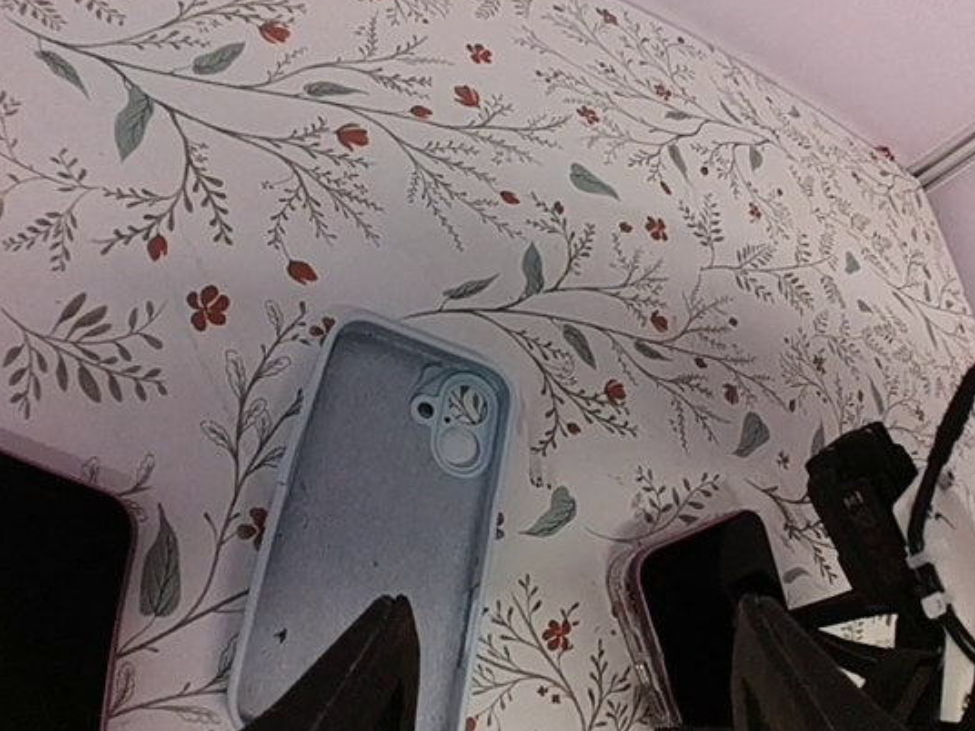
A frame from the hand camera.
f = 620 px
Query: How far forward is the light blue phone case near <370, 517>, measured from the fingertips along where the gripper points?
Result: 3.2 inches.
Query: Sideways distance, fingertips to the light blue phone case near <370, 517>?
Result: Left 2.7 inches.
